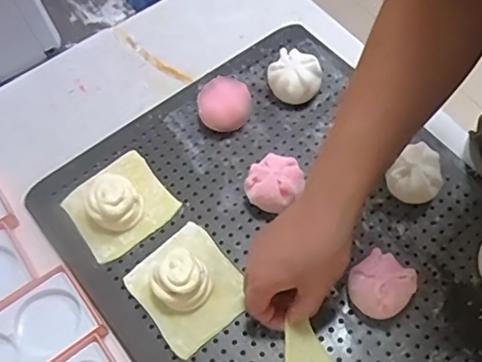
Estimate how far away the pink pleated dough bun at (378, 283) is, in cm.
53.9
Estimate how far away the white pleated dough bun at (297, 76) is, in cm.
67.4
